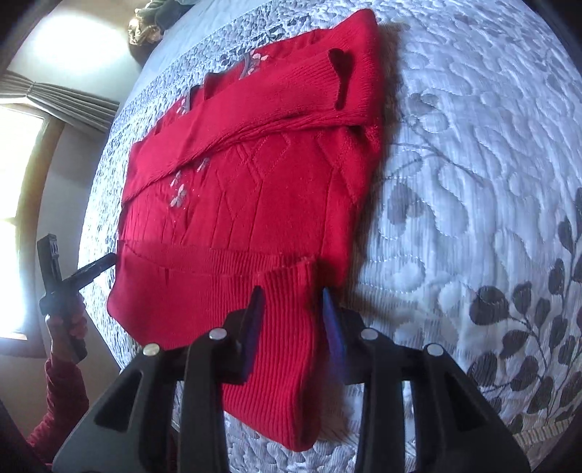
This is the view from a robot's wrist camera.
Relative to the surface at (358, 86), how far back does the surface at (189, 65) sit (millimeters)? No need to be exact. Approximately 239 millimeters.
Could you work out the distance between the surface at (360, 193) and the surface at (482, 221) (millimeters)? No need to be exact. Approximately 73 millimeters.
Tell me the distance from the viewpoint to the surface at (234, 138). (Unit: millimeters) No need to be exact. Approximately 198 millimeters.
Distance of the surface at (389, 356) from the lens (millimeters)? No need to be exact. Approximately 64 millimeters.
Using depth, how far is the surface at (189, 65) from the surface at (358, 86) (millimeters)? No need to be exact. Approximately 485 millimeters.
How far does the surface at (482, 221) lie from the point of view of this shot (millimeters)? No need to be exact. Approximately 86 millimeters.
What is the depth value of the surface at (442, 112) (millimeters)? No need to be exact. Approximately 103 millimeters.
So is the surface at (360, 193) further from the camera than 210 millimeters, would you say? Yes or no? No.
